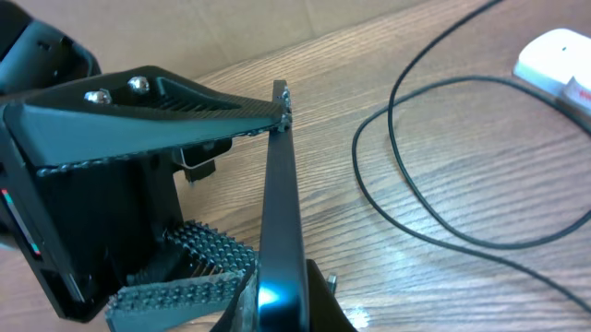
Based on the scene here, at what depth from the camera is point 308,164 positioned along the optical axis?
0.38 meters

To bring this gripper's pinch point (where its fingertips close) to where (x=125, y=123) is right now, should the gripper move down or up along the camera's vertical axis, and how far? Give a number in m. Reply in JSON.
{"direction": "up", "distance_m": 0.047}

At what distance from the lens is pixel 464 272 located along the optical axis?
10.95 inches

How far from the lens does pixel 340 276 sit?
30.9cm

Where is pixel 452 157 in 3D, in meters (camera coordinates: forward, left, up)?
(0.328, -0.175, 0.008)

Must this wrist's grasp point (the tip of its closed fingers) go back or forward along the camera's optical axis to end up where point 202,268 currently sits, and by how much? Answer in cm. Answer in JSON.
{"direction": "forward", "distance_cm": 5.7}

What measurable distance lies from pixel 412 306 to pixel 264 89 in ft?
1.12

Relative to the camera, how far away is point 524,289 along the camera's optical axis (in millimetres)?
259

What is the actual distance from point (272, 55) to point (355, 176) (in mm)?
254

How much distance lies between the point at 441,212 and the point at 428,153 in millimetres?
69

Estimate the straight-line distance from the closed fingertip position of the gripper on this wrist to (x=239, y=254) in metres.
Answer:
0.07

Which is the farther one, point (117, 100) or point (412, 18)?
point (412, 18)

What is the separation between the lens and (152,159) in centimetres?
14.9

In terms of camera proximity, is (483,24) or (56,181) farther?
(483,24)

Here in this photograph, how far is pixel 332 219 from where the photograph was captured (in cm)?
33.8

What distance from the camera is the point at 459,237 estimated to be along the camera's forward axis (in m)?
0.29

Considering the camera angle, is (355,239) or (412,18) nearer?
(355,239)

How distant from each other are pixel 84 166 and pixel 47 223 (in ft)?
0.09

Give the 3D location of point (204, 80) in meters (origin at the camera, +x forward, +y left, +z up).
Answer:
(0.508, 0.150, 0.143)

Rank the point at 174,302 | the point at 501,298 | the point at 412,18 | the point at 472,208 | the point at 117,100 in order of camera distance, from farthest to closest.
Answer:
the point at 412,18 > the point at 472,208 > the point at 501,298 > the point at 174,302 > the point at 117,100

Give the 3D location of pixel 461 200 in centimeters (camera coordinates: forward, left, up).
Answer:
(30.6, -17.3, -3.7)

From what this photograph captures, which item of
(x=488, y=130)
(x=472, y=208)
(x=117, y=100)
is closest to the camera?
(x=117, y=100)

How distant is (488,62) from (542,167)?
0.15m

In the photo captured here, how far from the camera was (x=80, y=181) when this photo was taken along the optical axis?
111 millimetres

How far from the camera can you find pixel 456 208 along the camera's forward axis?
0.997 ft

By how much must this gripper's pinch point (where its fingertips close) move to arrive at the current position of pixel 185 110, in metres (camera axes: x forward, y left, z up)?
(0.016, 0.040, 0.055)

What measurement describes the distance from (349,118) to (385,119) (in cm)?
4.5
